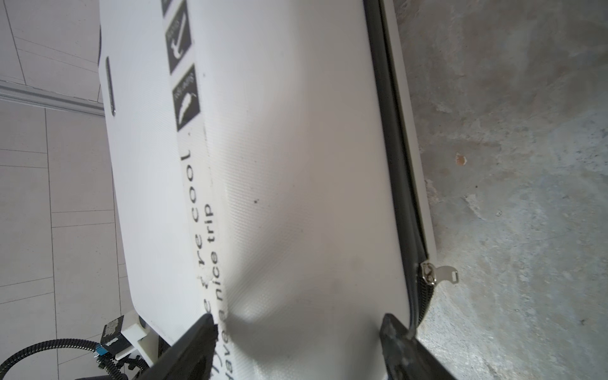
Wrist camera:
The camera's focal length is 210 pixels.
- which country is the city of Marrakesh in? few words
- It's in Morocco
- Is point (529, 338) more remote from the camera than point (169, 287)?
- Yes
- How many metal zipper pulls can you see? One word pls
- One
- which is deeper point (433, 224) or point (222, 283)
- Point (433, 224) sits farther back.
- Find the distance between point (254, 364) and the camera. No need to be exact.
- Roughly 9 centimeters.
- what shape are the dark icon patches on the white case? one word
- Square
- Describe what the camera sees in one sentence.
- A white zippered case with dark lettering and small icons on it sits between two dark gripper fingers, with a grey mottled surface on one side and pale panels on the other.
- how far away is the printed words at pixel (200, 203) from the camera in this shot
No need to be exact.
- About 9 centimeters.
